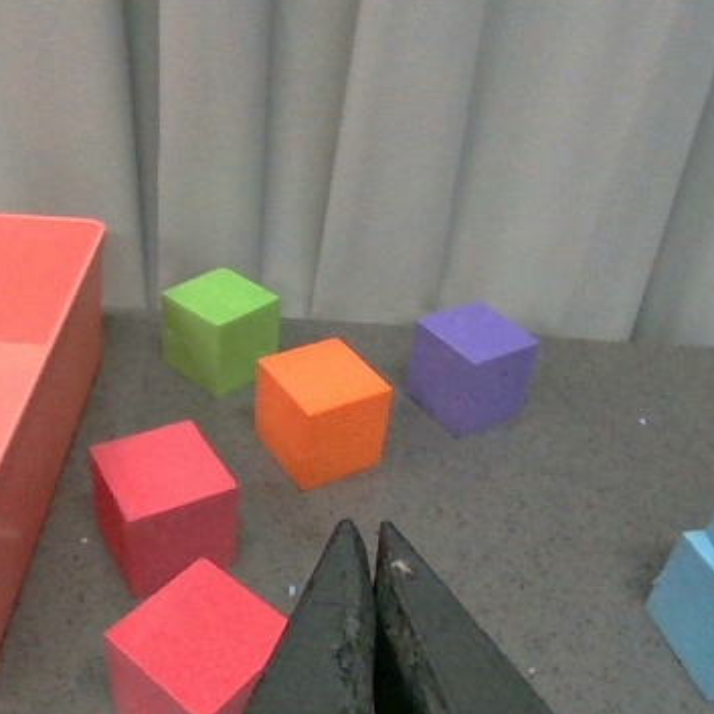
The photo places the purple cube at a depth of 522 mm.
Width-wise, the purple cube comes in at 90 mm.
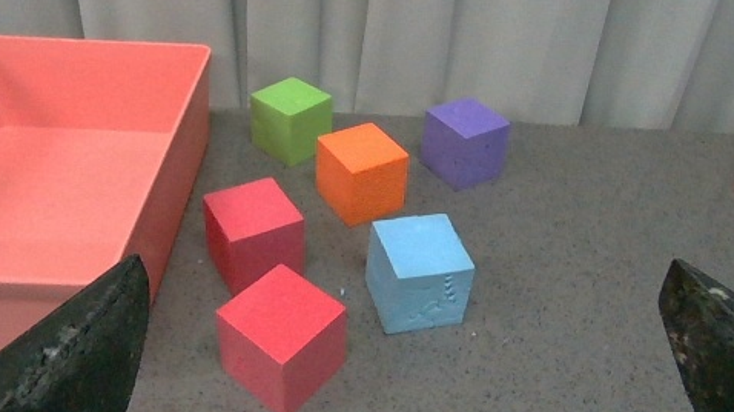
The photo places the marked blue block seen at (x=421, y=266) at a depth of 429 mm.
Width-wise, the red cube seen at (x=284, y=328) comes in at 81 mm.
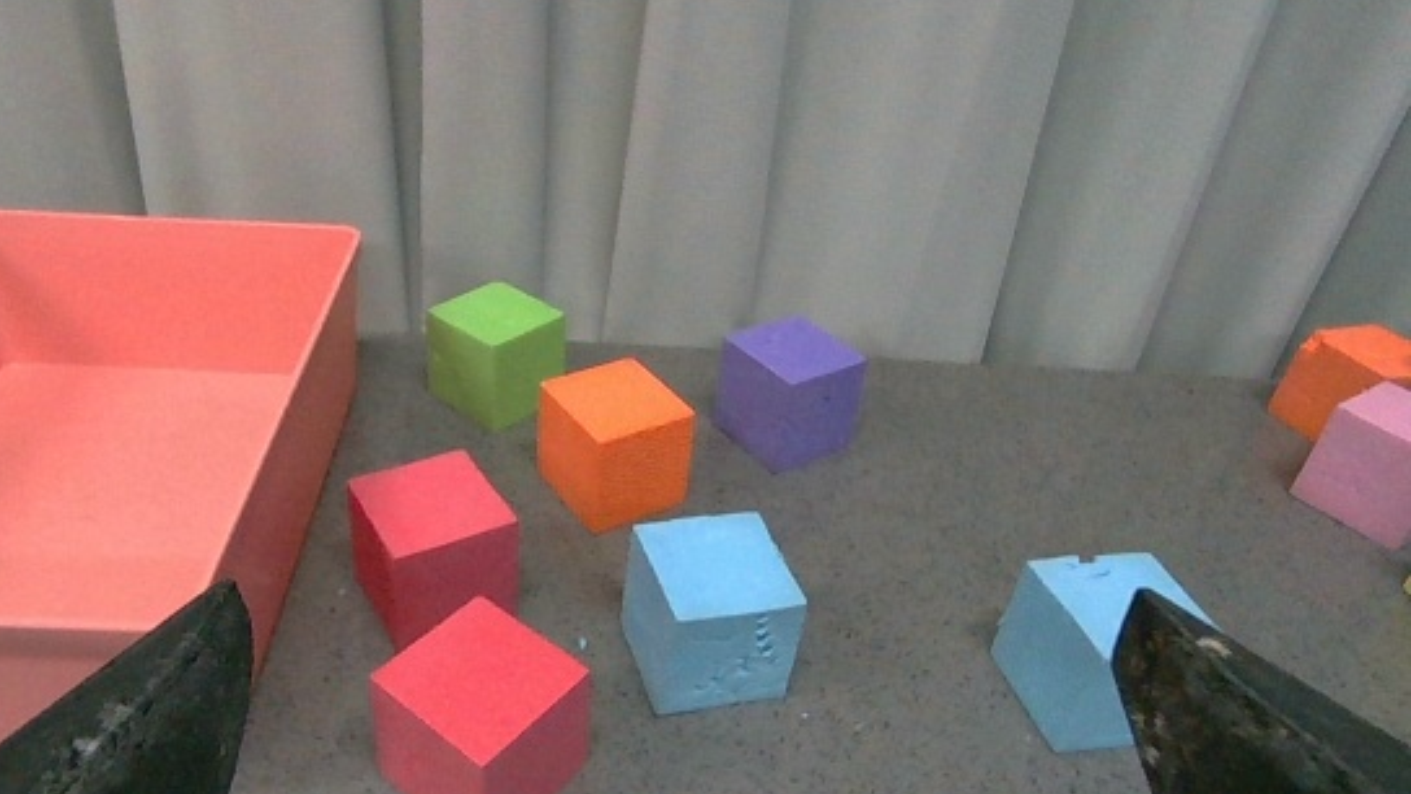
The photo places the purple cube seen at (x=792, y=385) at a depth of 577 mm.
